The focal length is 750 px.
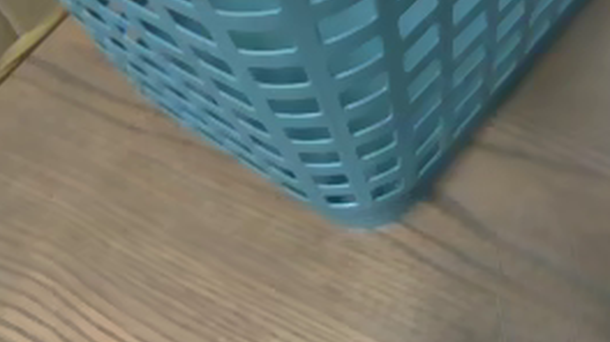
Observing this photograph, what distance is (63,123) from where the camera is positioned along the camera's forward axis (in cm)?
55.7

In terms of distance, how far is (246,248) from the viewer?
458 millimetres

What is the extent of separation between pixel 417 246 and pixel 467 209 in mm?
37

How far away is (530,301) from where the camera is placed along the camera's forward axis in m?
0.394

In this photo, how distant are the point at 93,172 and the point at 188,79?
0.618 ft

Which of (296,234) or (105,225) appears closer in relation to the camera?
(296,234)

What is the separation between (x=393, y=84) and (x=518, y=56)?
14.7cm

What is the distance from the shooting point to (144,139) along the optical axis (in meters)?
0.527

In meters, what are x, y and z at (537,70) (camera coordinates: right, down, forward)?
(0.150, -0.065, 0.475)

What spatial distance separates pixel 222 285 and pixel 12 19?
0.946ft

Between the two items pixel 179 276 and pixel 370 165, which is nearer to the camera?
pixel 370 165

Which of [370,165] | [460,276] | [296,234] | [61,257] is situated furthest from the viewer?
[61,257]

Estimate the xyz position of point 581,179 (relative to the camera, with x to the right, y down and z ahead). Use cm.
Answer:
(16.0, 0.5, 42.6)

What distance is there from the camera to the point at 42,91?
22.92 inches

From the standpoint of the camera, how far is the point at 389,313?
1.349 feet

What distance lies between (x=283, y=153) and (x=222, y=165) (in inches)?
5.49

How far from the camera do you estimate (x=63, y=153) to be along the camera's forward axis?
0.539 meters

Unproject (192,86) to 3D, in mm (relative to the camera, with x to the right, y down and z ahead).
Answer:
(-54, -41, 369)

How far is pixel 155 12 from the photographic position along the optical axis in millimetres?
305

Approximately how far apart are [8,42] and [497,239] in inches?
15.85

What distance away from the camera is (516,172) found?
17.27 inches

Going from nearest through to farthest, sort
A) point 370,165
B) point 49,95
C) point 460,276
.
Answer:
point 370,165, point 460,276, point 49,95

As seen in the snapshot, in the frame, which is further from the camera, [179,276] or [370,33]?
[179,276]
